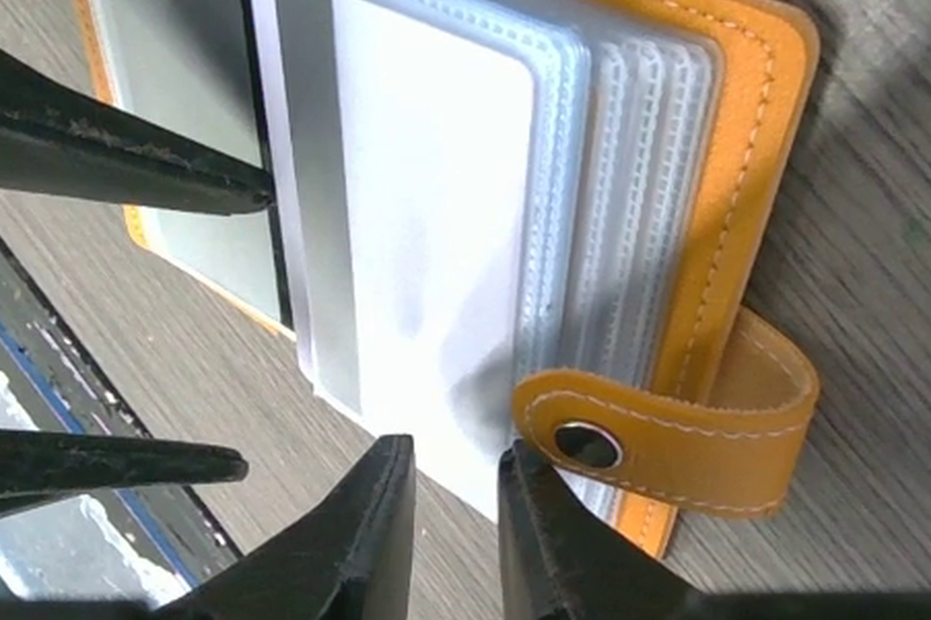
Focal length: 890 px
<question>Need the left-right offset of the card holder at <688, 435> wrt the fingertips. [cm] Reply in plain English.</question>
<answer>The left-right offset of the card holder at <688, 435> with respect to the end effector is 3.1 centimetres to the right.</answer>
